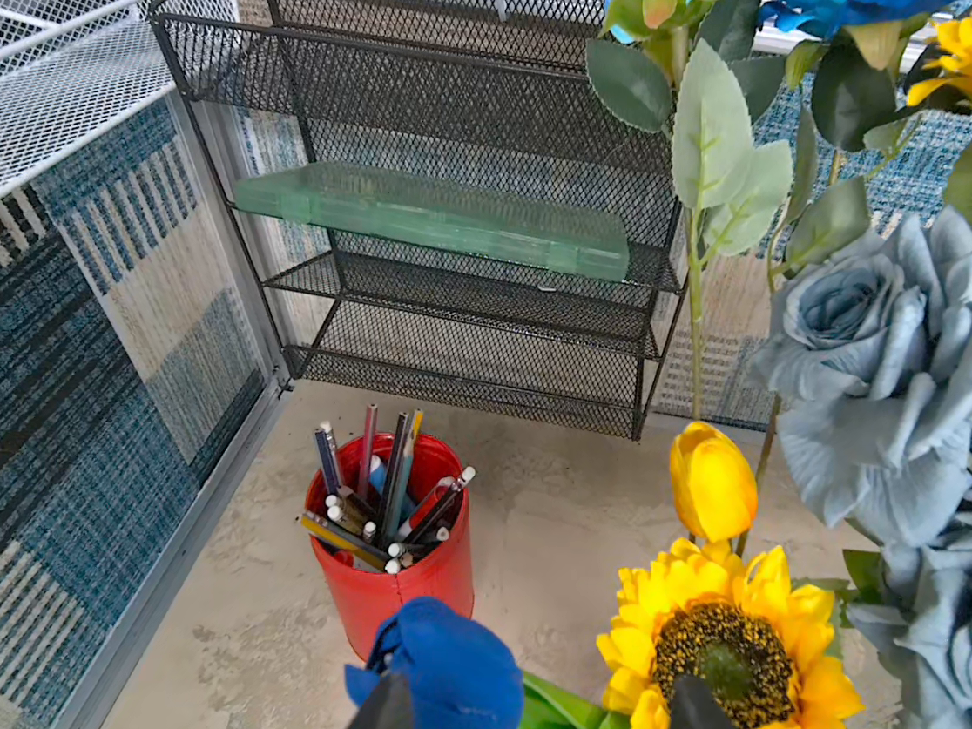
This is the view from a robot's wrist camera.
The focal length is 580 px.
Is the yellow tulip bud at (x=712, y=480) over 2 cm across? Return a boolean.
True
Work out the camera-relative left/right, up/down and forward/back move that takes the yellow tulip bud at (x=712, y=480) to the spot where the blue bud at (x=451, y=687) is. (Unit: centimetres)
Left: 8.3 cm, down: 2.6 cm, back: 9.8 cm.
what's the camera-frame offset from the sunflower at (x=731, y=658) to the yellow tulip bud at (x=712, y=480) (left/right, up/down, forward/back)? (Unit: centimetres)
Left: 0.5 cm, up: 6.1 cm, forward: 0.7 cm.
